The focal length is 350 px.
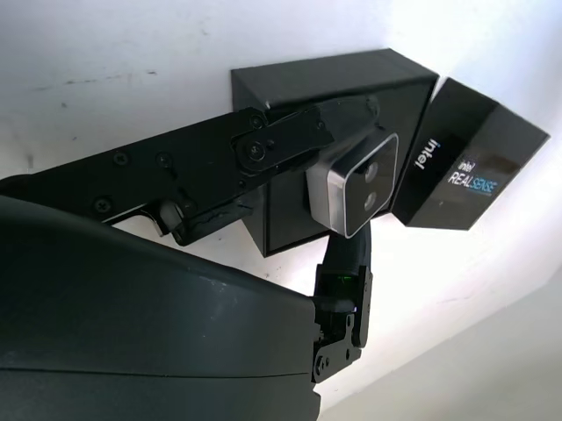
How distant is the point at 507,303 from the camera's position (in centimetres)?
68.1

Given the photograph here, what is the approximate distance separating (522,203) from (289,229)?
36.3cm

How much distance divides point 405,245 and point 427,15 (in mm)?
207

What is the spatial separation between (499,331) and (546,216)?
68.7 centimetres

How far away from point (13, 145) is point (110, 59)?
50mm

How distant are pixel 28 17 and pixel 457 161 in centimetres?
21.1

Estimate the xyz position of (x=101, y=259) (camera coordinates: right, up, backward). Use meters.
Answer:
(-0.029, -0.007, -0.053)

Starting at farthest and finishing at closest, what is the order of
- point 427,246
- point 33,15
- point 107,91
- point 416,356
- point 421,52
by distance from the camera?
point 416,356 → point 427,246 → point 421,52 → point 107,91 → point 33,15

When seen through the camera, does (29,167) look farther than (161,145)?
Yes

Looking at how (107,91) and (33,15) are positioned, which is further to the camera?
(107,91)

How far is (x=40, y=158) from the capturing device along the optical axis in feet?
0.456

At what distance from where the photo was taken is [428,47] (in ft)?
0.642

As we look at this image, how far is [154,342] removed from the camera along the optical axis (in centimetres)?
5.9

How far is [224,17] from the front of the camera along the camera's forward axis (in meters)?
0.137

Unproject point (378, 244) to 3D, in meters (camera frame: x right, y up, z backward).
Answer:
(0.081, -0.029, -0.310)

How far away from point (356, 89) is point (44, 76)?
0.381 ft

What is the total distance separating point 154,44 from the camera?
5.19 inches

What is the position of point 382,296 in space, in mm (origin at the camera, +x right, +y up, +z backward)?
(105, -94, -385)

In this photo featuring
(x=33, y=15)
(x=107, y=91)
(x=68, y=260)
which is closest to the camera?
(x=68, y=260)

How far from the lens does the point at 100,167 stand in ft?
0.240

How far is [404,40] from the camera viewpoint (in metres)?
0.185

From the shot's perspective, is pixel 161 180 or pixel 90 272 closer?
pixel 90 272

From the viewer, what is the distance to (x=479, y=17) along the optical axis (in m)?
0.199
